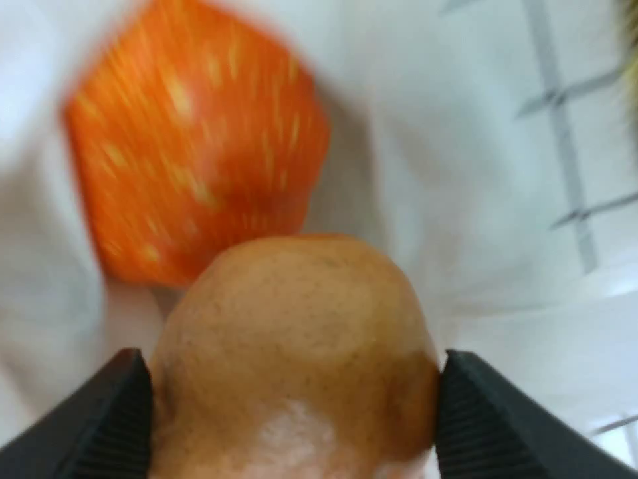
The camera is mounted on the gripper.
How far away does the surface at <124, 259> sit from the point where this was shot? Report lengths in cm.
about 16.7 cm
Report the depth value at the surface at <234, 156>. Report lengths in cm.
about 15.4 cm
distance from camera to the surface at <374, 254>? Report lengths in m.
about 0.119 m
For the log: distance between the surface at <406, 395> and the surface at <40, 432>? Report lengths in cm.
about 6.0 cm
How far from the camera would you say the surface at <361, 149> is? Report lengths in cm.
about 21.0 cm
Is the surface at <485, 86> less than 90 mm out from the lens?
no
